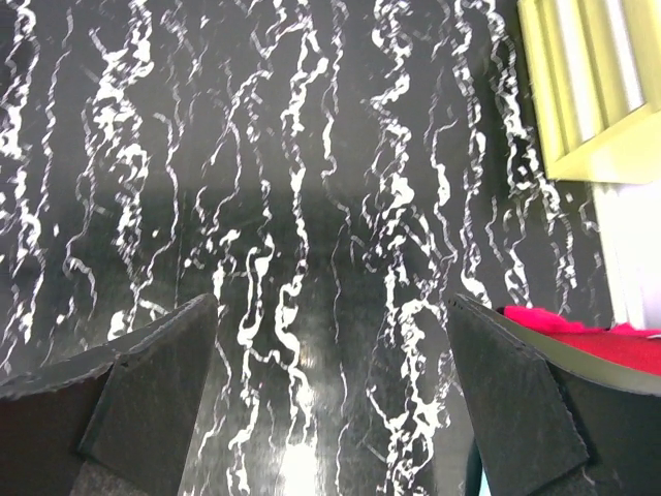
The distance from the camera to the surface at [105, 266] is 426 mm.
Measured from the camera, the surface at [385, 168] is 492 mm away.
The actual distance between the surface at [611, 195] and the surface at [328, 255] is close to 384 mm.
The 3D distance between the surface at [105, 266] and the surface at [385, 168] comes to 333 mm.
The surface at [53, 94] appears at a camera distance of 463 mm.
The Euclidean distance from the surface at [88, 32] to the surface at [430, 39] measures 434 mm.
